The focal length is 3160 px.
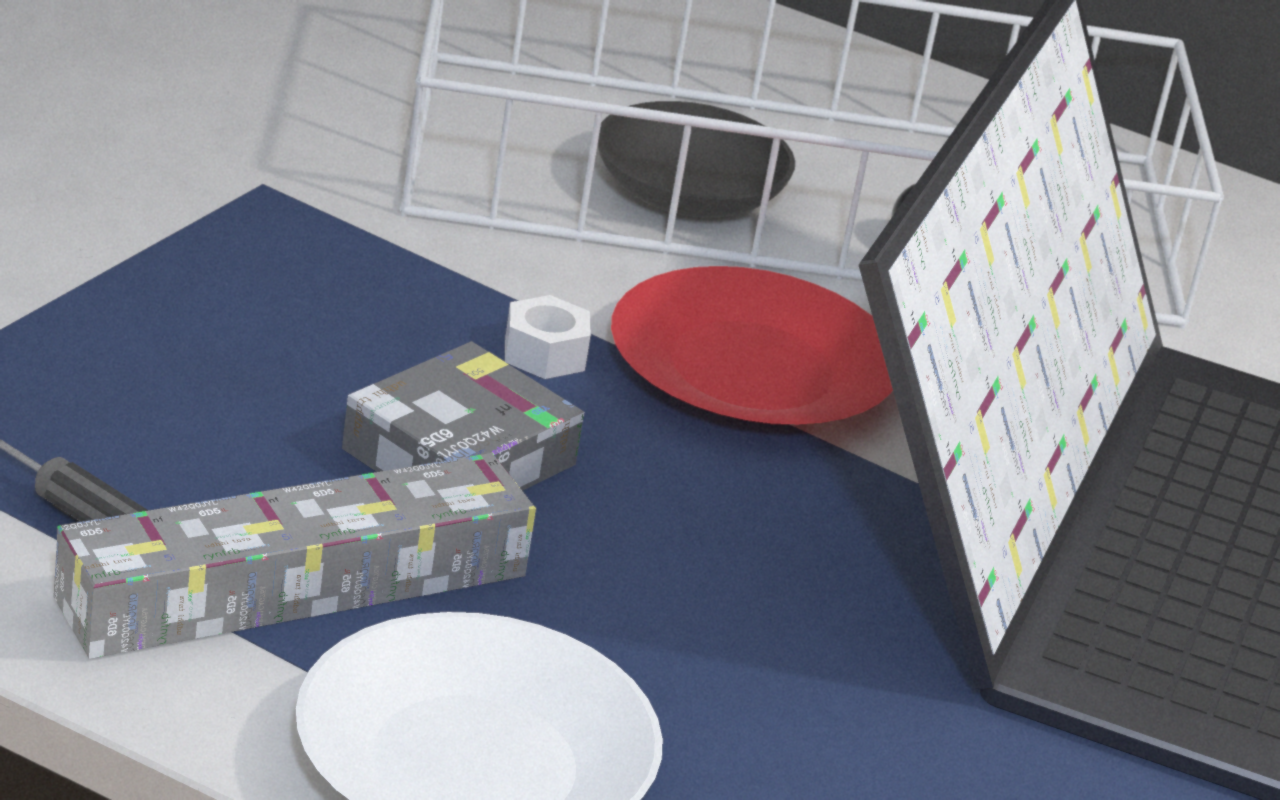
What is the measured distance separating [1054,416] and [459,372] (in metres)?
0.271

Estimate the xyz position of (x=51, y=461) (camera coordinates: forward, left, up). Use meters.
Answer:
(1.352, 0.252, -0.026)

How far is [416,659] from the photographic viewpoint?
128.5 centimetres

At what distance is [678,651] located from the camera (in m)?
1.337

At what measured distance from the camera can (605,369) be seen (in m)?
1.518

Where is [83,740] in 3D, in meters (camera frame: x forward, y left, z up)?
(1.240, 0.219, -0.134)

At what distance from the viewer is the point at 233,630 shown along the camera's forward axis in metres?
1.302

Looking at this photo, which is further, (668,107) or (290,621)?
(668,107)

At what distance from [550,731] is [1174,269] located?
554 millimetres

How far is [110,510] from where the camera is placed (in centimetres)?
133.1

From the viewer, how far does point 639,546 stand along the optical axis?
4.587ft

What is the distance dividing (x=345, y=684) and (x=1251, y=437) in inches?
19.75

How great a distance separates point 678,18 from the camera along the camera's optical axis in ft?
6.099

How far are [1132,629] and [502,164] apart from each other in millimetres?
421

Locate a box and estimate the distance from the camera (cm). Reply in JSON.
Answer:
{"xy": [290, 553], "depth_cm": 129.4}

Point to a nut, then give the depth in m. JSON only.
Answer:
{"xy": [547, 336], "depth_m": 1.496}

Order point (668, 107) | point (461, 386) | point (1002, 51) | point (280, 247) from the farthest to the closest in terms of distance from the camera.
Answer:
point (1002, 51)
point (668, 107)
point (280, 247)
point (461, 386)

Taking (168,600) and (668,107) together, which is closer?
(168,600)

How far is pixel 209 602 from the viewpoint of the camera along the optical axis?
1.288 metres
